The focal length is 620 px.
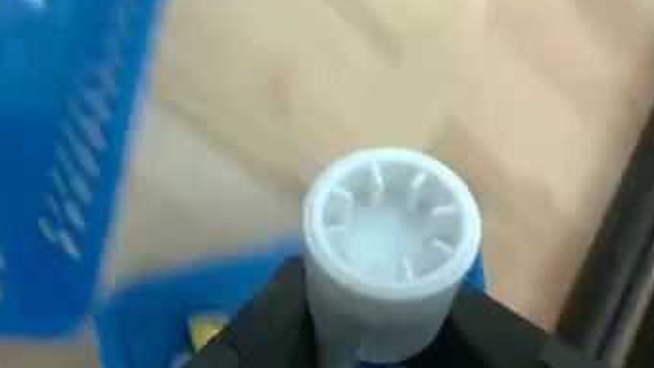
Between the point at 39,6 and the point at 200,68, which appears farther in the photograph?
the point at 200,68

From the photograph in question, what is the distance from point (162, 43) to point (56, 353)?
105 millimetres

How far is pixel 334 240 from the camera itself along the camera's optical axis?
0.07 meters

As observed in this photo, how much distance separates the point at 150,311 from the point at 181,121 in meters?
0.08

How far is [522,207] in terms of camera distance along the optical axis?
0.933 feet

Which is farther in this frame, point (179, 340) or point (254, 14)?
point (254, 14)

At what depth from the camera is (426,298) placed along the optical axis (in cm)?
7.2

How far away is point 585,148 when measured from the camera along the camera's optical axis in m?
0.30

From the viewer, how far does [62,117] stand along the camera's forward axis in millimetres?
181

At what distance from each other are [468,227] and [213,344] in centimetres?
3.3

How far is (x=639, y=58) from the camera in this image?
12.47 inches

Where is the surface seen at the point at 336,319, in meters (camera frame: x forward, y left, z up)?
(0.078, -0.001, -0.017)

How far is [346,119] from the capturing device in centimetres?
23.8

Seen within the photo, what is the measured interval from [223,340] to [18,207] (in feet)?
0.43

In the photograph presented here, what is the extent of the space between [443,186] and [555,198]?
237 millimetres

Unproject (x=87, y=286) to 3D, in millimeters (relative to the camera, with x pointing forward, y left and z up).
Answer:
(143, 56, -24)

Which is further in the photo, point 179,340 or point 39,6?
point 39,6

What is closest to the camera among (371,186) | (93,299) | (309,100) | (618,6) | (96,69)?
(371,186)

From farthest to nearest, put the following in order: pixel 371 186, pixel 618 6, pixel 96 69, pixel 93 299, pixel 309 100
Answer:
pixel 618 6 → pixel 309 100 → pixel 96 69 → pixel 93 299 → pixel 371 186

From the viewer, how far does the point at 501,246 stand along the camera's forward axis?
0.28m

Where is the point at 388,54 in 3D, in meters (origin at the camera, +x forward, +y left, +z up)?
(0.246, -0.024, 0.051)

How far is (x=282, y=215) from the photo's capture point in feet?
0.75

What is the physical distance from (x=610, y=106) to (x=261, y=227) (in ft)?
0.63
